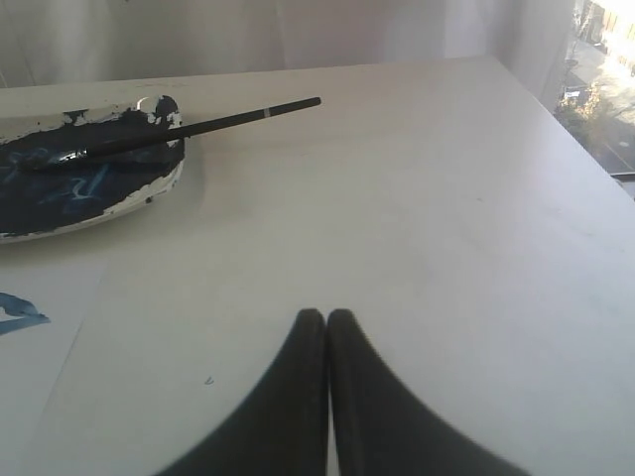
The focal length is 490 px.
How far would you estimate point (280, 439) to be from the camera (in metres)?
0.068

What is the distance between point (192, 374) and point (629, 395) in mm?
248

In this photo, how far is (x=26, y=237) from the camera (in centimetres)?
40.4

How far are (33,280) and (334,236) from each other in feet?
0.769

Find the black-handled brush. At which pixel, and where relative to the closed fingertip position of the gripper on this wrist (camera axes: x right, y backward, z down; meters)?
[214,125], offset (-0.107, -0.388, -0.128)

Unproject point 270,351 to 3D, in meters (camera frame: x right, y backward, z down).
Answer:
(-0.029, -0.309, 0.085)

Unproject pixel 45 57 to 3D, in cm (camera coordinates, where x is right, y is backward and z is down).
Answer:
(-43.0, -78.3, -25.3)

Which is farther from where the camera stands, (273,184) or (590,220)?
(273,184)

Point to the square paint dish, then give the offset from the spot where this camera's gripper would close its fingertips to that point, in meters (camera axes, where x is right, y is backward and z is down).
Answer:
[149, 193], offset (-0.151, -0.318, -0.054)

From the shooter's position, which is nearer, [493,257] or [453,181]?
[493,257]

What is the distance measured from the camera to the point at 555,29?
74.7cm

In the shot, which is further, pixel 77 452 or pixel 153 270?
pixel 153 270

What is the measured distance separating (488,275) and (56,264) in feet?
1.089

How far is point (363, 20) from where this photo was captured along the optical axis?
2.445 ft

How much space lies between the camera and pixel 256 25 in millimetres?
752

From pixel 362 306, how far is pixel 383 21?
549 millimetres

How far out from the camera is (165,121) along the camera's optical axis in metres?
0.561

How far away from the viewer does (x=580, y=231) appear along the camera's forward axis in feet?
1.259

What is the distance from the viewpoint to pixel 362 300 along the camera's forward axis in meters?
0.338
